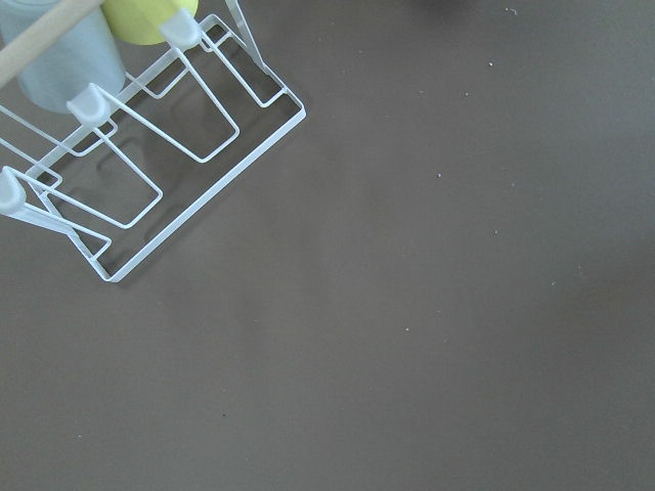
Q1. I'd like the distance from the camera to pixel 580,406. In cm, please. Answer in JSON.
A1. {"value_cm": 36.4}

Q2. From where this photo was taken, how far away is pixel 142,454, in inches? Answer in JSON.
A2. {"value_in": 15.3}

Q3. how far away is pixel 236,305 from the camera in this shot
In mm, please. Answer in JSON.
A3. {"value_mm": 401}

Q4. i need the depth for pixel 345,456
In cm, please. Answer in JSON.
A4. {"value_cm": 37.4}

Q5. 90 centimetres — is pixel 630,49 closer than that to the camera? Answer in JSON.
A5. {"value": true}

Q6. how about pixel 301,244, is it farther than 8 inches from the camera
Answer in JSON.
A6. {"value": true}

